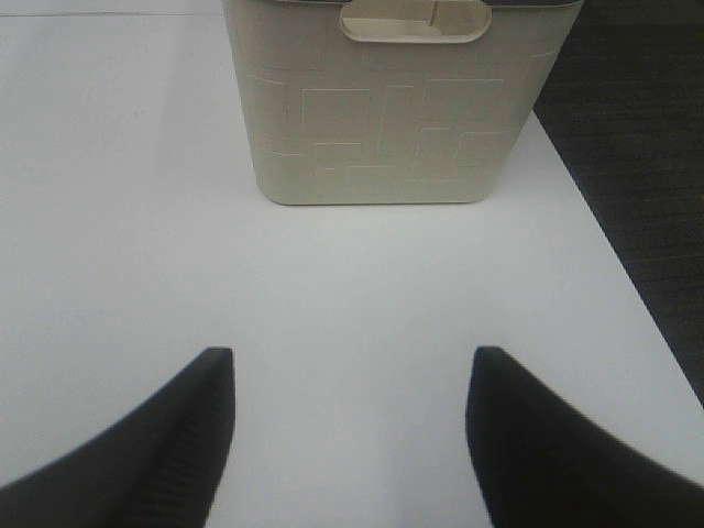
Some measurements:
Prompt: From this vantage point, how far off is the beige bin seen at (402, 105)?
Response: 34.7 cm

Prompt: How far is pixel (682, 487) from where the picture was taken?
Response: 7.0 cm

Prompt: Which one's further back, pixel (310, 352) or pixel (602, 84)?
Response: pixel (602, 84)

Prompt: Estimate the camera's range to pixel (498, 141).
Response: 38.0 cm

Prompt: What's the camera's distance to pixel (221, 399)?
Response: 10.6 cm

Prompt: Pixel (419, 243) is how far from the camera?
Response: 41.6 cm

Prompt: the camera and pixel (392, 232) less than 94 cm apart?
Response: yes

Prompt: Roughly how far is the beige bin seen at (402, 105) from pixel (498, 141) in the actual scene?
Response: 7.9 cm

